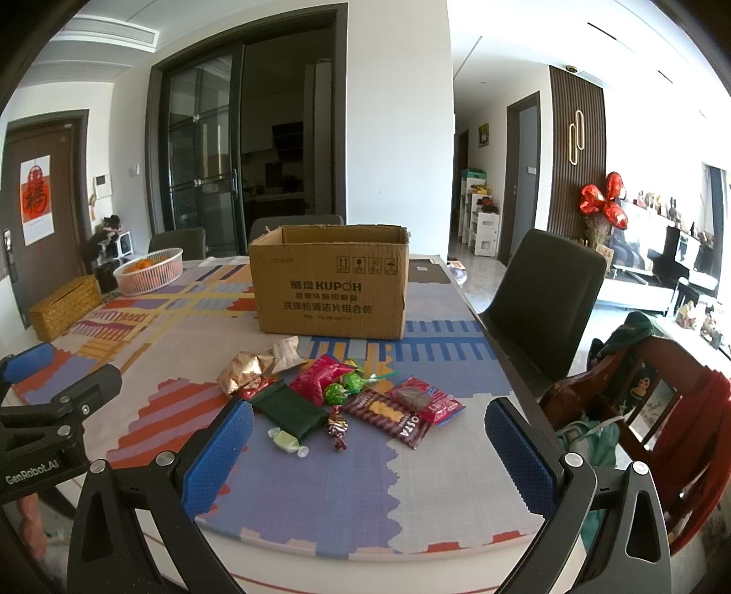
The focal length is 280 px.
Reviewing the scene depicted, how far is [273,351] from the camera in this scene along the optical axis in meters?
0.36

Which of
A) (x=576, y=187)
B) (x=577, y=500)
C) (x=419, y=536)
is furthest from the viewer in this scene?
(x=576, y=187)

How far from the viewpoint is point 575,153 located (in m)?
1.68

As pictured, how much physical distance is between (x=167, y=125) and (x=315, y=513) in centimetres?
241.9

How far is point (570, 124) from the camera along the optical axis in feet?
5.19

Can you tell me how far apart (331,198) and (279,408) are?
1.53 meters

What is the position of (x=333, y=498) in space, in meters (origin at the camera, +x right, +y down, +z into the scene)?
(-0.031, 0.158, 0.204)

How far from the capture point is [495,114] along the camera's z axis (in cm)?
290.9

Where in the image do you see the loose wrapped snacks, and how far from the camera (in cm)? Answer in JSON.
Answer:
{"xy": [338, 395], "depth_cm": 29.8}

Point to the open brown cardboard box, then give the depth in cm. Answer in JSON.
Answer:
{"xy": [330, 283], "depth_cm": 38.8}

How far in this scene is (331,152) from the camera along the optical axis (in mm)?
1448

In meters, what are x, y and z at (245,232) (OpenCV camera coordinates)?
(-0.848, -0.563, 1.739)

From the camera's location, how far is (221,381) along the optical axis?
32.2cm

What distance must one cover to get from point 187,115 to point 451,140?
1826mm

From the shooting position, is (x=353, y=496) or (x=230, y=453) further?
(x=353, y=496)

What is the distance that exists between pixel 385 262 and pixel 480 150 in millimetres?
4541

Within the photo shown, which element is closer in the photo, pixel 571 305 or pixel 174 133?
pixel 571 305

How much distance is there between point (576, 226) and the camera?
2042mm

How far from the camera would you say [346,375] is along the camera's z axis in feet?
1.05
